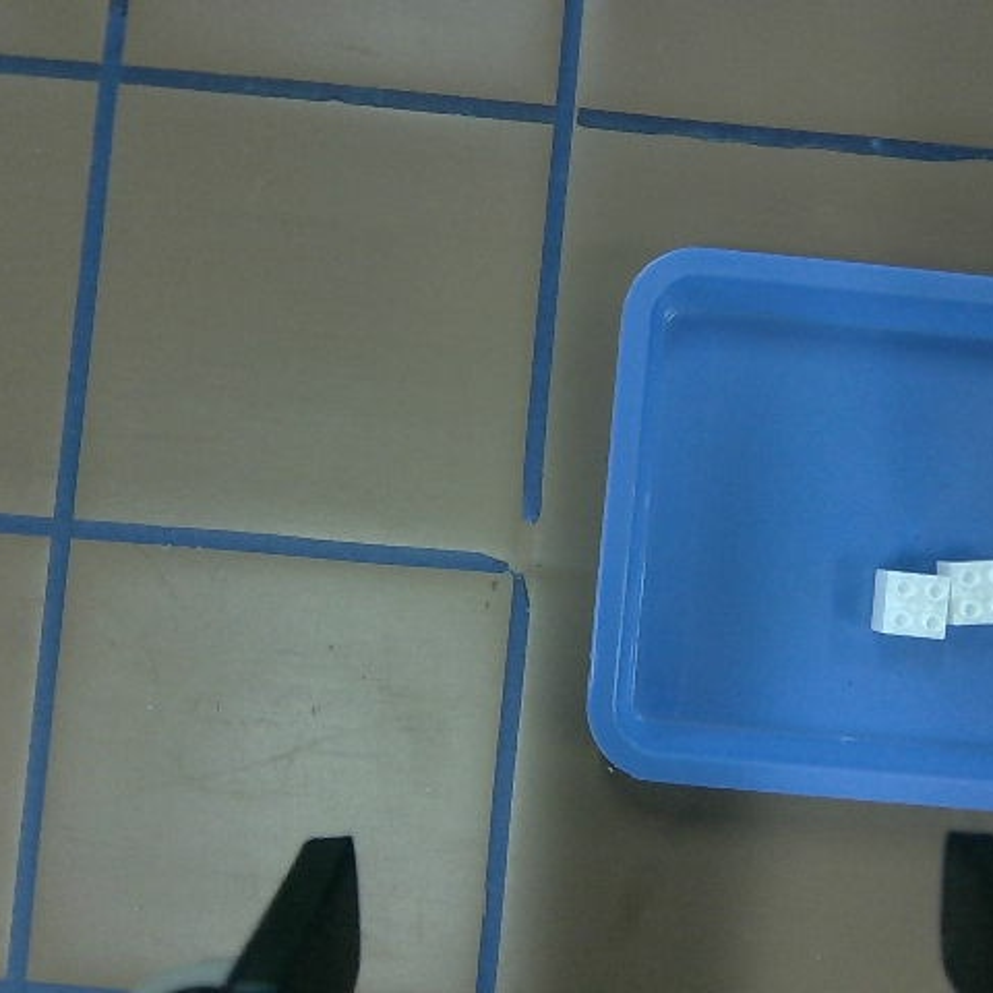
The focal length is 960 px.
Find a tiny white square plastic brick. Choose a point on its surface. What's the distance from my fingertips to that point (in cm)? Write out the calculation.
Where the fingertips would meet: pixel (654, 843), depth: about 16.0 cm
Tiny white square plastic brick: pixel (909, 598), depth: about 48.8 cm
Ahead = object depth - fingertip depth = 48.8 - 16.0 = 32.8 cm
Right of the fingertips: about 15.4 cm
Down from the fingertips: about -0.6 cm
Total distance = sqrt(ahead^2 + right^2 + down^2) = sqrt(32.8^2 + 15.4^2 + (-0.6)^2) = 36.2 cm
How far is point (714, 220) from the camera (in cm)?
51.2
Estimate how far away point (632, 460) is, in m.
0.478
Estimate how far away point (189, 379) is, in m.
0.504
